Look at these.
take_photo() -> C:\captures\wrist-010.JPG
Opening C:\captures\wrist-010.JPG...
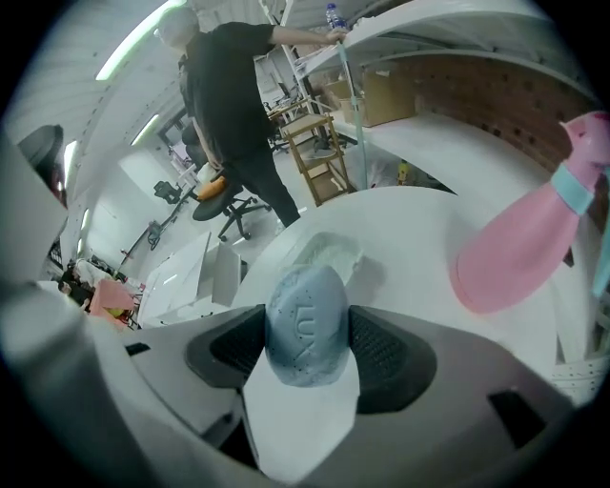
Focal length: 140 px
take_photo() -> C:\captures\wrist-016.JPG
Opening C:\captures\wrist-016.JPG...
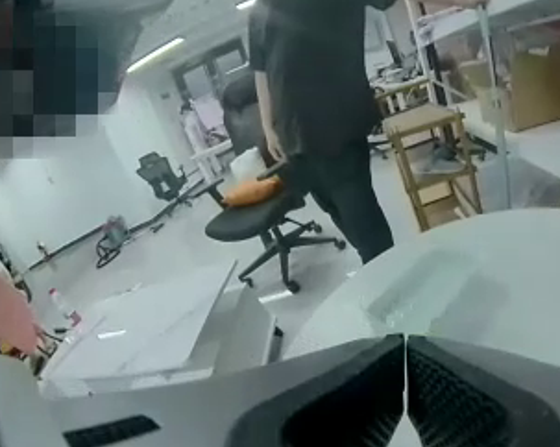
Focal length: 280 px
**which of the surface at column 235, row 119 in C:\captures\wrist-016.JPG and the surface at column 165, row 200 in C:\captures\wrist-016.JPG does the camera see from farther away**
The surface at column 165, row 200 in C:\captures\wrist-016.JPG.

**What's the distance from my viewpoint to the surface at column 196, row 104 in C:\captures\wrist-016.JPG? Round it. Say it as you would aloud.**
Three hundred forty-six centimetres.

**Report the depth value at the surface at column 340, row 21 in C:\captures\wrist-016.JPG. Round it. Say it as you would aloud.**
Seventy-five centimetres.

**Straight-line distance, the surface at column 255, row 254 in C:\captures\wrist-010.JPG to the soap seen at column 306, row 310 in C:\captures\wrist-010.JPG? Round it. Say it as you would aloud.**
One hundred twenty-four centimetres.

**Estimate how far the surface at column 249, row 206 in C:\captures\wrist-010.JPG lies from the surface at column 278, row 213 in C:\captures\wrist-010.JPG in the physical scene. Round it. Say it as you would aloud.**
Ninety-three centimetres.

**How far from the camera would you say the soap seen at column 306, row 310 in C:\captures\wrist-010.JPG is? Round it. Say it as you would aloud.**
Eight centimetres.

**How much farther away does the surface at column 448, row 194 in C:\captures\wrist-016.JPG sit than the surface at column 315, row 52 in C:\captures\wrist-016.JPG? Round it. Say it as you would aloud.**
Seventy-one centimetres.

